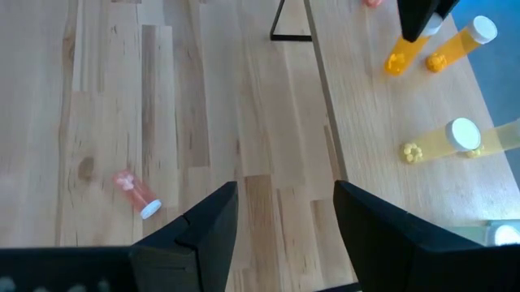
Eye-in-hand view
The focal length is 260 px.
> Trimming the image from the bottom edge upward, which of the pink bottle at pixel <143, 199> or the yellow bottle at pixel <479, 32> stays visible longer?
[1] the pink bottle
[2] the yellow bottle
[2]
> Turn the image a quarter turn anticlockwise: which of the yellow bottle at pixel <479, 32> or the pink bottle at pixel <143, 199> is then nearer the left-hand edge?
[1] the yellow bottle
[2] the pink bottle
[1]
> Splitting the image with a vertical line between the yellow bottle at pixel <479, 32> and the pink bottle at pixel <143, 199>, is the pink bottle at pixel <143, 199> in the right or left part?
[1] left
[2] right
[1]
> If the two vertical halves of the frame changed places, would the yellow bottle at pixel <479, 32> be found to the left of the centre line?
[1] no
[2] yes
[2]
